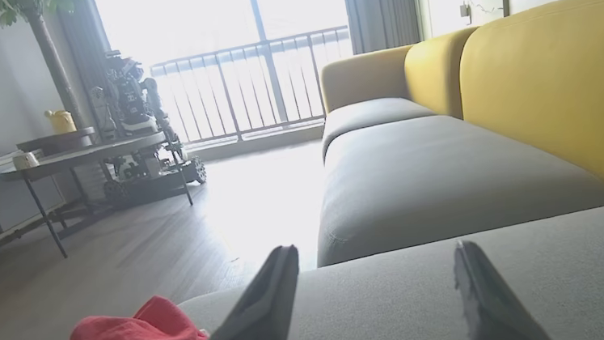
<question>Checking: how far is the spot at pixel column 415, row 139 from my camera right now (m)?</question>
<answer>about 1.176 metres</answer>
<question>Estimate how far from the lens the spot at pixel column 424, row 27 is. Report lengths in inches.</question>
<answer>about 117.0 inches</answer>
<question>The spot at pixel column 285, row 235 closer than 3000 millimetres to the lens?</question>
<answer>yes</answer>
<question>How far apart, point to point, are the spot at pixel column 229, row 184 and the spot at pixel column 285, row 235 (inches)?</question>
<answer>about 43.7 inches</answer>
